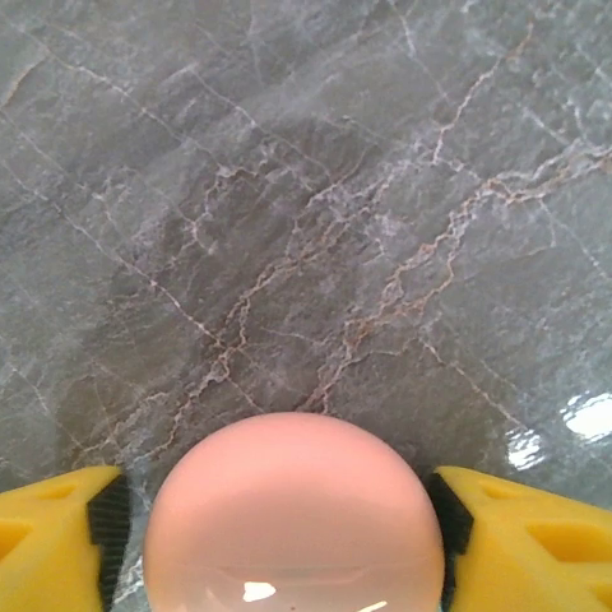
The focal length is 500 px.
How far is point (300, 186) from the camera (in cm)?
8.2
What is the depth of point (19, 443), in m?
0.093
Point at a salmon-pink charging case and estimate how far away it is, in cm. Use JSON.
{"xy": [291, 513], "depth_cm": 7.3}
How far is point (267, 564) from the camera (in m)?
0.074
